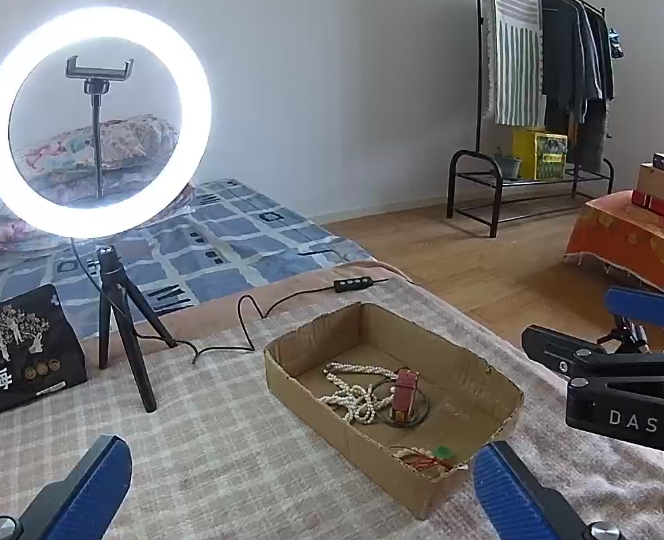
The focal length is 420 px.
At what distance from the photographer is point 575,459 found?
364 millimetres

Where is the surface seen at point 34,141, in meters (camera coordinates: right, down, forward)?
(-1.073, -0.519, 1.203)

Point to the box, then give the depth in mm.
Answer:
(472,374), 447 mm

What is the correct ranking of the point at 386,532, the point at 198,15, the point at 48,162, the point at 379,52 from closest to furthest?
1. the point at 386,532
2. the point at 48,162
3. the point at 198,15
4. the point at 379,52

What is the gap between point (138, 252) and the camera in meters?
0.961

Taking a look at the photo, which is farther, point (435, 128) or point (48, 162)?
point (435, 128)

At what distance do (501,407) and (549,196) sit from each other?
2680mm

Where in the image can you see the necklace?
[354,394]

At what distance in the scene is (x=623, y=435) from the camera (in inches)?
4.67

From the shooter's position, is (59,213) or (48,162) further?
(48,162)

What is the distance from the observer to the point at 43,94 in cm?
116.1

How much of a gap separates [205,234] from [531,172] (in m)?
1.770

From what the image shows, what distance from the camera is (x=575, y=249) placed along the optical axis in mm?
1570

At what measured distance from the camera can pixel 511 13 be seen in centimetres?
165.6

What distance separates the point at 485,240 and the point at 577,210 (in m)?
1.100

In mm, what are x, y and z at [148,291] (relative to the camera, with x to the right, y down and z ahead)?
(-358, 36, 763)

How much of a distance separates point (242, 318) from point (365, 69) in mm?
1606

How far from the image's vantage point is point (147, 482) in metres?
0.348

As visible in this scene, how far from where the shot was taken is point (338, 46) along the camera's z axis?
5.614ft
